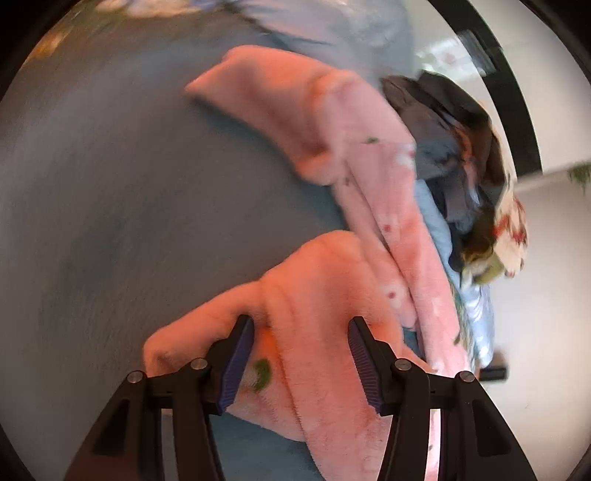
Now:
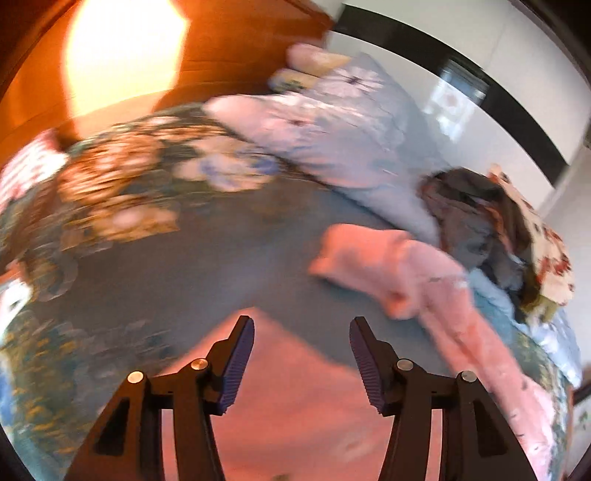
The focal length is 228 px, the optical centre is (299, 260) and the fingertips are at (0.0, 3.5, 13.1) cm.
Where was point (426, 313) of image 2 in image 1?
[347, 186]
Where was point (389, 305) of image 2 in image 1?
[297, 159]
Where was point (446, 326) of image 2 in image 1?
[372, 213]
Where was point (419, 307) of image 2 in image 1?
[339, 174]
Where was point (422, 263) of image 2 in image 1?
[359, 109]
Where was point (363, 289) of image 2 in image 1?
[258, 126]
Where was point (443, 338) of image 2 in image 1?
[365, 228]
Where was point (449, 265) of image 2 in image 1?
[397, 128]
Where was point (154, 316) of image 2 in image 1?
out of view
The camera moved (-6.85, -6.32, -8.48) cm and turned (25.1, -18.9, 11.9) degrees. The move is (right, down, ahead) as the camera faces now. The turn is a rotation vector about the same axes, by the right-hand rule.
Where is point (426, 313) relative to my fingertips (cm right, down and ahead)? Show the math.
In image 1: (347, 186)
Lens distortion: too large to triangulate
Estimated depth ≈ 26.6 cm
Right of the camera ≈ 17.1 cm
Down from the camera ≈ 7.1 cm
From the fingertips = (right, down, depth) - fingertips = (17.1, 7.1, 26.6) - (0.0, 3.5, 13.1) = (17.1, 3.6, 13.5) cm
Would closing now pinch that exact spot? no
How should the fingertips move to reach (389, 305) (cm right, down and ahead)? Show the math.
In image 1: (297, 159)
Lens distortion: too large to triangulate
Estimated depth ≈ 26.7 cm
Right of the camera ≈ 11.4 cm
Down from the camera ≈ 5.7 cm
From the fingertips = (right, down, depth) - fingertips = (11.4, 5.7, 26.7) - (0.0, 3.5, 13.1) = (11.4, 2.2, 13.6) cm
Would closing now pinch that exact spot? no
